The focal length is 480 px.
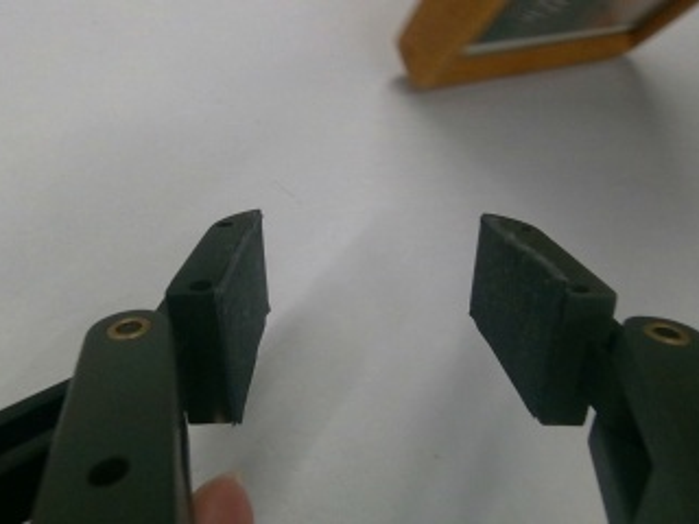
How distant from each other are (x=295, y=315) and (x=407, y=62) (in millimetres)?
111

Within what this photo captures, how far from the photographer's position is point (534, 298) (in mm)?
86

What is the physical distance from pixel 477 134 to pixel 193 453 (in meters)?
0.146

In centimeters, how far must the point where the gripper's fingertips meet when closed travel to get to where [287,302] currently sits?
3.8

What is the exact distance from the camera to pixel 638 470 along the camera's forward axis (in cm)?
6.4

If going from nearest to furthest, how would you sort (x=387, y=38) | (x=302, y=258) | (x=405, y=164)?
1. (x=302, y=258)
2. (x=405, y=164)
3. (x=387, y=38)

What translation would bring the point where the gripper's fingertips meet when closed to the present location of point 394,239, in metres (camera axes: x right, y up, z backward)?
(0.012, 0.003, -0.045)

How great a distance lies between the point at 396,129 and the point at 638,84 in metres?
0.122

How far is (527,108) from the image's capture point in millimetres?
195

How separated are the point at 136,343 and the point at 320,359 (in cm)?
6.6

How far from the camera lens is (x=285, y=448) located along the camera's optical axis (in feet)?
0.379

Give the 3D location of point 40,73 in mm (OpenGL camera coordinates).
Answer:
(-110, 67, -165)

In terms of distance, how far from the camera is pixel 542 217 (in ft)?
0.546

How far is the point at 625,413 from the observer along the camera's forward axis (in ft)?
0.227

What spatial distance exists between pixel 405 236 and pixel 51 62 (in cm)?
14.2

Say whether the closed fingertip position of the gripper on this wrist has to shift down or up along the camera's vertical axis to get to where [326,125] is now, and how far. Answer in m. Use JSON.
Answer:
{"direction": "up", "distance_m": 0.045}

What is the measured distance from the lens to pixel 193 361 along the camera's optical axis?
0.078m

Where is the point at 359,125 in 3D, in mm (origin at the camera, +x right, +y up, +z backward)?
(4, 51, -176)

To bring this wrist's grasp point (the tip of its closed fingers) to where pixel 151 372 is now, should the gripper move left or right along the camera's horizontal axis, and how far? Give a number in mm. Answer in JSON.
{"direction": "left", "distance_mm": 29}

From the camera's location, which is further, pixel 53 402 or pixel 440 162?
pixel 440 162

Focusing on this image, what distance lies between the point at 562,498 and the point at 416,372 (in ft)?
0.155

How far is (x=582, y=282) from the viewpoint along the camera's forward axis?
7.7 cm

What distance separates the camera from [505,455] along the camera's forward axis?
123 millimetres

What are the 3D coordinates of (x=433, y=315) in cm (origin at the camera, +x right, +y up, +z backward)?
(2.5, -1.6, -14.1)

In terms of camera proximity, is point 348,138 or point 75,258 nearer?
point 75,258

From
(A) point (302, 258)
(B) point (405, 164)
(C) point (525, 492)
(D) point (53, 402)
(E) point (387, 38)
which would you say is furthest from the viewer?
(E) point (387, 38)

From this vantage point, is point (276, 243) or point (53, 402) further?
point (276, 243)
